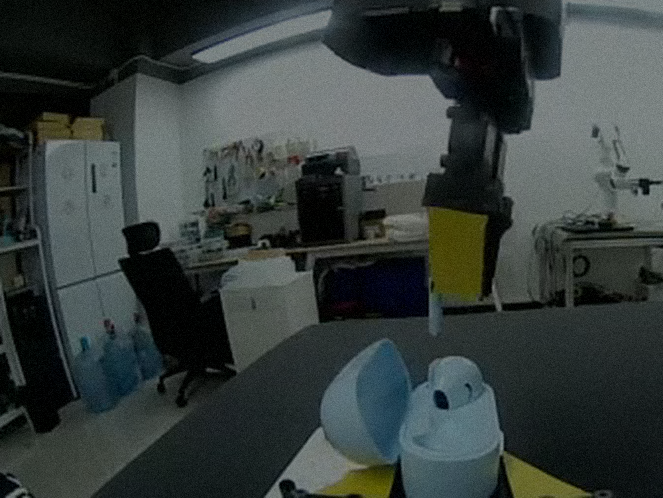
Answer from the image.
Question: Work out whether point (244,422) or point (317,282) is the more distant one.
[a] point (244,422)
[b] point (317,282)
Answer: [b] point (317,282)

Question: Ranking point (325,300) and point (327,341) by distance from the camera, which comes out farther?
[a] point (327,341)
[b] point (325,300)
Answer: [b] point (325,300)

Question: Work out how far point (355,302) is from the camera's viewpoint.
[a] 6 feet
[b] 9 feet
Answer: [b] 9 feet

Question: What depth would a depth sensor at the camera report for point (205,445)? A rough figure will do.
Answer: 1 foot

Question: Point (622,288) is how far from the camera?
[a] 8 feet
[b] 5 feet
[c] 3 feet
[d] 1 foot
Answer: [a] 8 feet

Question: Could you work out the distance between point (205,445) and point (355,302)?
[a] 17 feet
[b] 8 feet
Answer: [b] 8 feet

